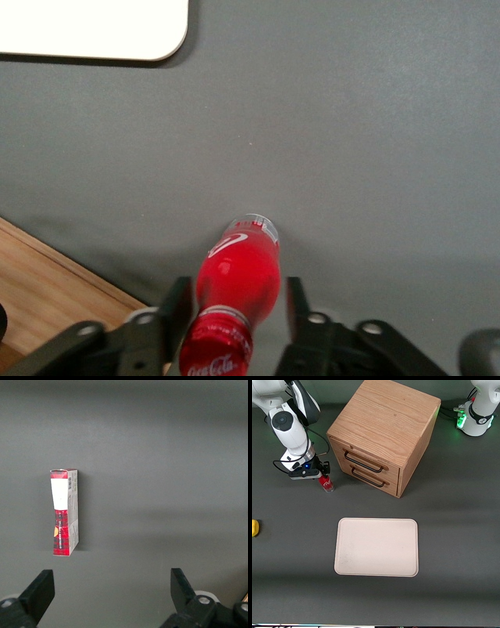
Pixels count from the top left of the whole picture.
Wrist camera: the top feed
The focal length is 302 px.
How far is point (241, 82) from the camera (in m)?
0.285
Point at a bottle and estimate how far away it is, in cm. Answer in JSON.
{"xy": [238, 274], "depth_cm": 15.0}
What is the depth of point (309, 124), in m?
0.285
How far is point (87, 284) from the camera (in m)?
0.282
